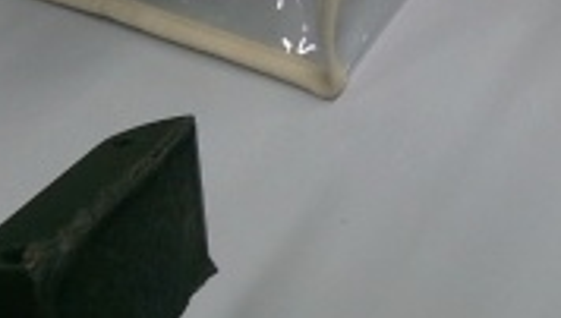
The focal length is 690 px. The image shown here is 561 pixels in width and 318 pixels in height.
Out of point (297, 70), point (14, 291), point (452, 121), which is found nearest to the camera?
point (14, 291)

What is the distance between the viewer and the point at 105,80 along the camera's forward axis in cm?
28.6

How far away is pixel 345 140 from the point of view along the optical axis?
0.246 meters

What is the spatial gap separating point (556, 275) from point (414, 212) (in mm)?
49

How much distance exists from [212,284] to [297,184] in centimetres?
4.3

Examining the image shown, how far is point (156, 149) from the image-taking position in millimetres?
90

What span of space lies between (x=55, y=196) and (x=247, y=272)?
0.476 ft

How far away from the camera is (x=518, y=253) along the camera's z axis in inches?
8.13

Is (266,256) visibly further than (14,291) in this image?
Yes

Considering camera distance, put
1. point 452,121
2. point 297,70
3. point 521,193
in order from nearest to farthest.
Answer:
point 521,193 < point 452,121 < point 297,70

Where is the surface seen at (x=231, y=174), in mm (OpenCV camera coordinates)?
(-16, 5, 247)

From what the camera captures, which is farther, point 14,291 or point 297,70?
point 297,70

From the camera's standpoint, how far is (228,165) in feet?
0.818

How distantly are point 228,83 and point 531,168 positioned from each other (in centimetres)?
12.0

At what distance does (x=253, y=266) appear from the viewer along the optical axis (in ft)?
0.735

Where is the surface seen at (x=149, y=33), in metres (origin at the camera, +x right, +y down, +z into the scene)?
(-0.052, -0.052, 0.296)

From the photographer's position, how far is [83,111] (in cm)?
27.7

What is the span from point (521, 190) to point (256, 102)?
0.104 meters

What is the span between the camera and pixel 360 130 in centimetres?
24.7

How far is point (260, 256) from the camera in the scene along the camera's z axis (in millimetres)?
226

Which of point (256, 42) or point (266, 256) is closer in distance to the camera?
point (266, 256)

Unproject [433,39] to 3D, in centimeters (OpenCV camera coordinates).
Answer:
(6.1, -4.8, 26.8)
